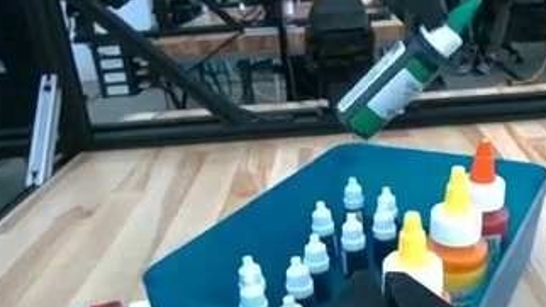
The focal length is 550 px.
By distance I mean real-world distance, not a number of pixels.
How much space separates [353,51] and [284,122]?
127 millimetres

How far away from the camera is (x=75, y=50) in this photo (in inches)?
29.39

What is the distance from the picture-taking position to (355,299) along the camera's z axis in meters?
0.09

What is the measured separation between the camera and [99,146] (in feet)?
2.52

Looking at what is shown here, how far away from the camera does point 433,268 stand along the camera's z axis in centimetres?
24.4

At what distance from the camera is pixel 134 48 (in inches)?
29.07

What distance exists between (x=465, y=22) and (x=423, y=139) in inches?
12.93

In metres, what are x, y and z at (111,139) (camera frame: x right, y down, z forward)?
(-0.211, -0.016, 0.767)

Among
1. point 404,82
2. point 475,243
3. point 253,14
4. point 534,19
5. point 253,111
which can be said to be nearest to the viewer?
point 475,243

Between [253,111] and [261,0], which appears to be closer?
[253,111]

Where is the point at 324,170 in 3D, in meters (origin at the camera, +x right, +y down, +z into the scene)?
(0.045, 0.014, 0.468)

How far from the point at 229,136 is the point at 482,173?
1.547 ft

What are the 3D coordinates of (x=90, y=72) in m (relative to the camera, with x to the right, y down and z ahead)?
(-0.232, -0.103, 0.760)

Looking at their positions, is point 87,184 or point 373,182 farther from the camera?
point 87,184

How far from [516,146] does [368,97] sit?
33.9 centimetres

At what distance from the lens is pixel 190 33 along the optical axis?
1735 millimetres

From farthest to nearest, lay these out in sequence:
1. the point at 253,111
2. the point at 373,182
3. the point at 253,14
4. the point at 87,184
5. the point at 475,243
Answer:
1. the point at 253,14
2. the point at 253,111
3. the point at 87,184
4. the point at 373,182
5. the point at 475,243

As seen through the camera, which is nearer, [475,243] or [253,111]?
[475,243]

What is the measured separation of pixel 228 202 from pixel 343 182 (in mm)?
133

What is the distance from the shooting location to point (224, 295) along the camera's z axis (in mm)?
373

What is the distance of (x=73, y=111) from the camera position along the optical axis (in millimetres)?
744

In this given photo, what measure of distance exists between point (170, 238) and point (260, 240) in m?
0.13

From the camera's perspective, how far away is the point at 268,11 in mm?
1759
